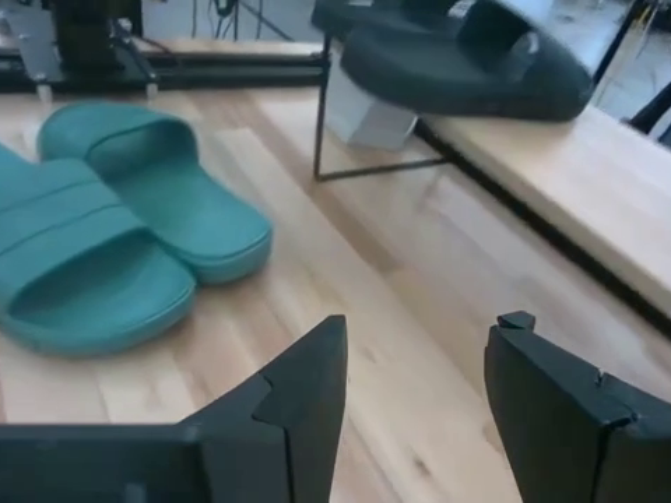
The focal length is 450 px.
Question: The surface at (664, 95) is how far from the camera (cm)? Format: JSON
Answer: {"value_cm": 282.2}

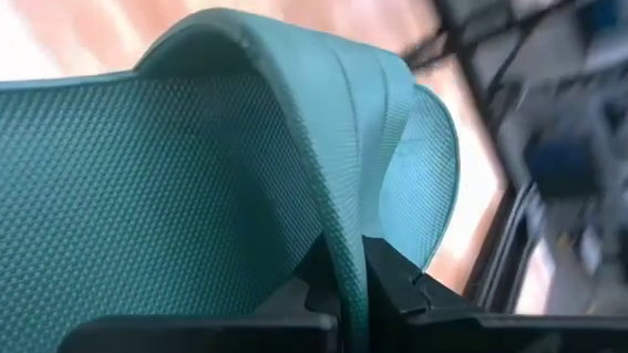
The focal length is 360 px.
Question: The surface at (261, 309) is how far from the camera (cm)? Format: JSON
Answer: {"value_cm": 6.1}

